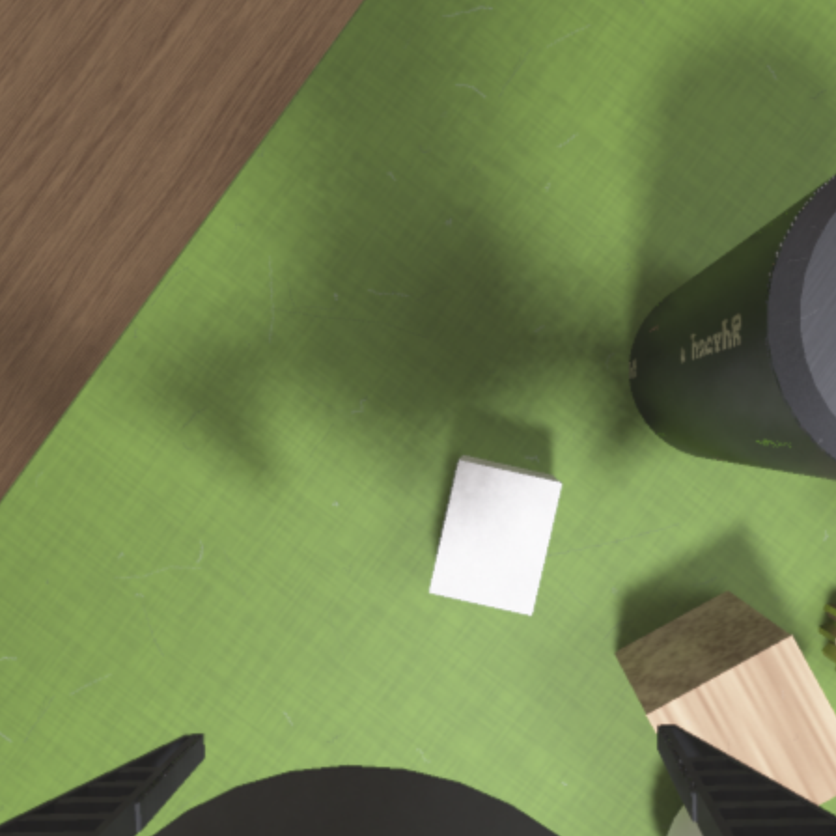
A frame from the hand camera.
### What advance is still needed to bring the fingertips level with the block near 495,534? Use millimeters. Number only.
64

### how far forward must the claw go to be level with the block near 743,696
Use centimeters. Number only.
4

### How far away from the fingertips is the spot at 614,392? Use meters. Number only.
0.14

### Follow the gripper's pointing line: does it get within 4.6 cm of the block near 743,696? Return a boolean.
False

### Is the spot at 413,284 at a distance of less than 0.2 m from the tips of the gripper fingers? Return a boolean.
True

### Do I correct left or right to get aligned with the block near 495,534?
right

